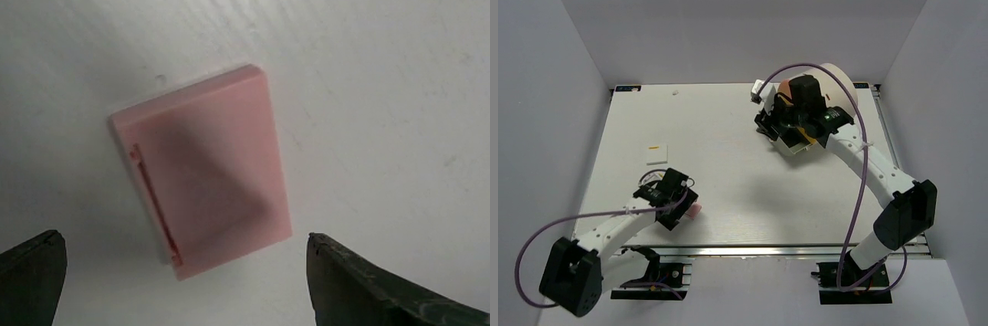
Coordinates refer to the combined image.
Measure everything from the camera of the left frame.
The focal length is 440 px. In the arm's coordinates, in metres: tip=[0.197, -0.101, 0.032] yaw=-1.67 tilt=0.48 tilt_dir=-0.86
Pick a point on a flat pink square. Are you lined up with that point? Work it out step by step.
Flat pink square: at (206, 173)
Going straight down, the gripper lands at: (173, 221)
Gap right in the image ≈ 0.013 m
Gap up in the image ≈ 0.018 m
Image right, in the arm's axes = (cos(yaw), sin(yaw)) = (cos(-1.67), sin(-1.67)) = (-0.099, -0.995)
Image up, in the arm's axes = (-sin(yaw), cos(yaw)) = (0.995, -0.099)
Move = gap right × image right + gap up × image up = 0.013 × (-0.099, -0.995) + 0.018 × (0.995, -0.099) = (0.017, -0.015) m
Goal = tip + move = (0.197, -0.101) + (0.017, -0.015) = (0.214, -0.116) m
Length of the move = √(0.017² + (-0.015)²) = 0.023 m
Lined up (within 0.02 m)? 0.023 ≥ 0.02, so no
